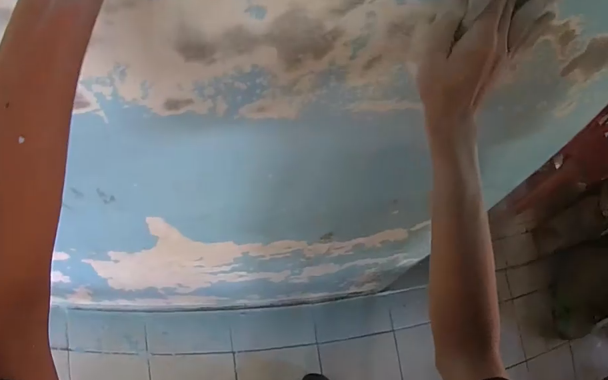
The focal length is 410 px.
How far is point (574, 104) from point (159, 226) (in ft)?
2.19

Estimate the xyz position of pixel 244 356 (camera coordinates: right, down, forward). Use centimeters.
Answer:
(-20.6, 59.3, 135.8)

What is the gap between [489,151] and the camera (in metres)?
0.59

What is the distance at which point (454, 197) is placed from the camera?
33.7cm

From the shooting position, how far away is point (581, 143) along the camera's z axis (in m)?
1.71

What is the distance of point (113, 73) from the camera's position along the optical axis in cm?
31.6

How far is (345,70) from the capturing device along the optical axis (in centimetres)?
36.2

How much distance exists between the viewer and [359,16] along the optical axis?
0.30 metres

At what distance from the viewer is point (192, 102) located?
1.210 feet

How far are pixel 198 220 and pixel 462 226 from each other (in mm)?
420

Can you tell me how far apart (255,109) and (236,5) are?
13.1 cm

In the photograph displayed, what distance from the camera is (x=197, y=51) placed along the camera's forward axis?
0.31m

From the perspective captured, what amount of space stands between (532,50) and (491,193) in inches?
17.25

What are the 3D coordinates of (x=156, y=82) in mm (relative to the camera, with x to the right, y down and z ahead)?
(-131, -93, 339)

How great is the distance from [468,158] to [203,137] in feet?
0.90

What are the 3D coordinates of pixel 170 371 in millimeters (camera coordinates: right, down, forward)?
(-458, 651, 1288)

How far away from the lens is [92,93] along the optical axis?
1.091 ft
